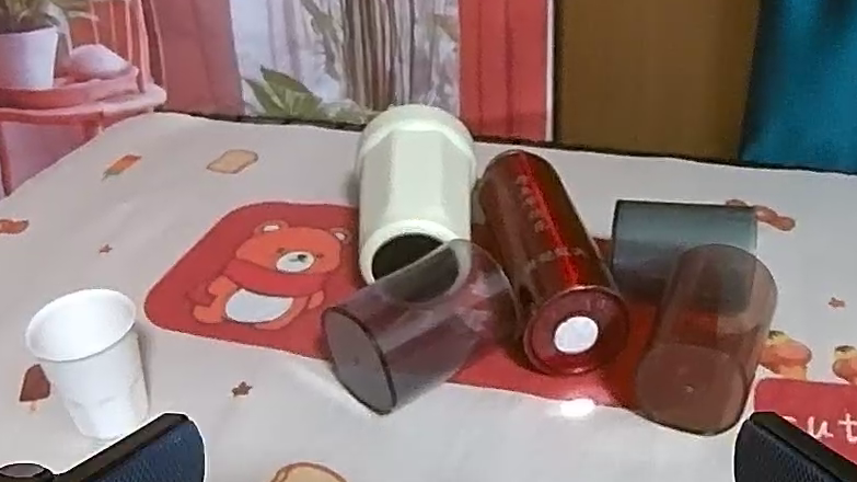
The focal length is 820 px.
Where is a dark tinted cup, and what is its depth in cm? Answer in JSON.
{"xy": [404, 329], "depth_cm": 41.8}
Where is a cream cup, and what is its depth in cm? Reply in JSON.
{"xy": [413, 192], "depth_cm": 51.3}
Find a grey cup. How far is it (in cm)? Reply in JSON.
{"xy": [682, 230], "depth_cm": 48.2}
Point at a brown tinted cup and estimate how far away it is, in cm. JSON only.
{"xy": [706, 337], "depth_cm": 39.5}
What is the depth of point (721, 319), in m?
0.41
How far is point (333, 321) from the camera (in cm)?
43.5
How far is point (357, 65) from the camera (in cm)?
95.9
